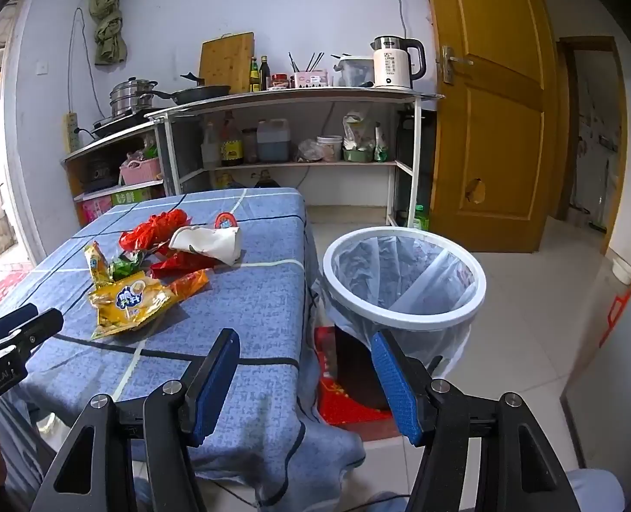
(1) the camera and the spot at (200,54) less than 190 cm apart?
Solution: Yep.
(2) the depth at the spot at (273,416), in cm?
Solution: Looks like 15.5 cm.
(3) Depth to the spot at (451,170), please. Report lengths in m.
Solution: It's roughly 1.021 m from the lens.
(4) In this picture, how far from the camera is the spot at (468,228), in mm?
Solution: About 1143 mm from the camera.
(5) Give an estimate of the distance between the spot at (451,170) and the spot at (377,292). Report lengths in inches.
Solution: They're about 33.3 in apart.
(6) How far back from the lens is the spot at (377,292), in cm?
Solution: The spot at (377,292) sits about 49.1 cm away.
